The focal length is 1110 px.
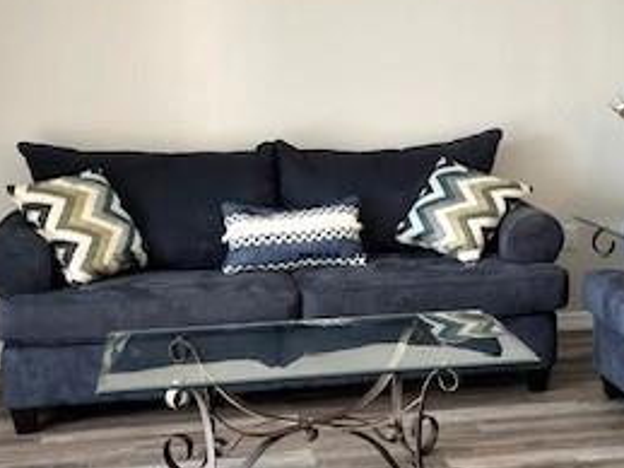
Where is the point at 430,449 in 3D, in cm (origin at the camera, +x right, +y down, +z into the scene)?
(40, 73, 381)

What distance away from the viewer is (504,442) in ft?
12.7

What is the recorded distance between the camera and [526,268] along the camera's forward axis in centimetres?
437

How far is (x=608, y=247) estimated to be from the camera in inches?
209

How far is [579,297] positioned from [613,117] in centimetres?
89

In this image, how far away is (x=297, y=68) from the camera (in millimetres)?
5044

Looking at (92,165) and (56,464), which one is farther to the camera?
(92,165)

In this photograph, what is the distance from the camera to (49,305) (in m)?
4.11

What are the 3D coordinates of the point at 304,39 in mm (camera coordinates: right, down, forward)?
(-30, -879, 5028)

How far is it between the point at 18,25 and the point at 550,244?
245cm

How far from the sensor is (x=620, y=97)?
522 centimetres

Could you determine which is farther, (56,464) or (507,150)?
(507,150)

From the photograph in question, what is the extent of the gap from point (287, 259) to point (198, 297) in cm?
47

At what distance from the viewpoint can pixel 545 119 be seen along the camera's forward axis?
521 cm

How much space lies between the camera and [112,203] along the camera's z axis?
14.8ft

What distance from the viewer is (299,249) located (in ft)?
14.8

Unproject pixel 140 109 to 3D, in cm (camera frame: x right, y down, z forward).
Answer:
(-75, -55, 501)

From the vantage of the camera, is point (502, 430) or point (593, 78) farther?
point (593, 78)

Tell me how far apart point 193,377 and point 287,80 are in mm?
2062

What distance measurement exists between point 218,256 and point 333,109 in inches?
36.2

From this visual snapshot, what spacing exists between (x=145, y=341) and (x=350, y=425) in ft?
2.34
